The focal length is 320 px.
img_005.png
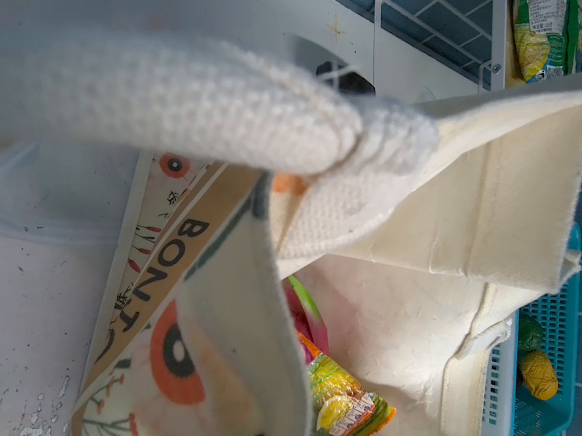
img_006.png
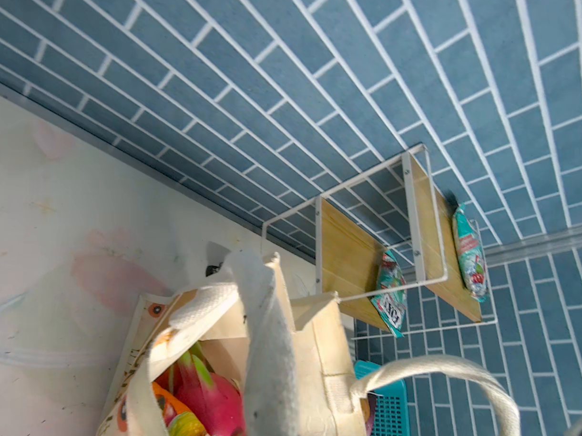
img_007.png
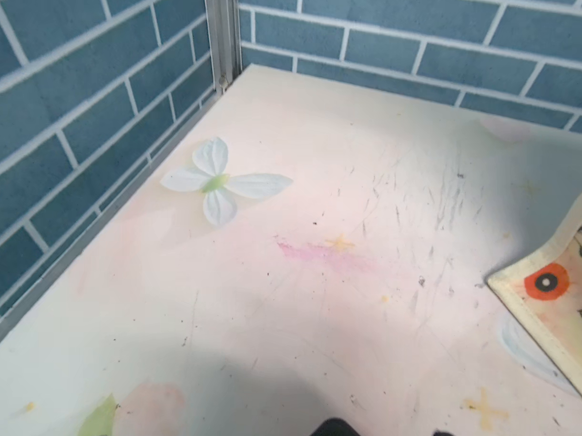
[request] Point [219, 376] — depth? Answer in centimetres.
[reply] 18.1
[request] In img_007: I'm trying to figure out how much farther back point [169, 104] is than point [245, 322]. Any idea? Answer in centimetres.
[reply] 20.2
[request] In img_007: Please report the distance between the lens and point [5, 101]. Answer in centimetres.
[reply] 22.0
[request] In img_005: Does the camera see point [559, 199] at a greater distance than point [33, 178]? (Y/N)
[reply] N
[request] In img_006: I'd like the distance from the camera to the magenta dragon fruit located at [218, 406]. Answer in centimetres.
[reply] 34.1
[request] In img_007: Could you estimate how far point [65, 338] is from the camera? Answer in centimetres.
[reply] 19.0
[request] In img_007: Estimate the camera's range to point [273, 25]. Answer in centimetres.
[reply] 43.0
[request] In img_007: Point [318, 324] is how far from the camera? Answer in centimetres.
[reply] 21.0
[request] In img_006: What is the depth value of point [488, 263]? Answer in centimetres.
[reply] 84.6
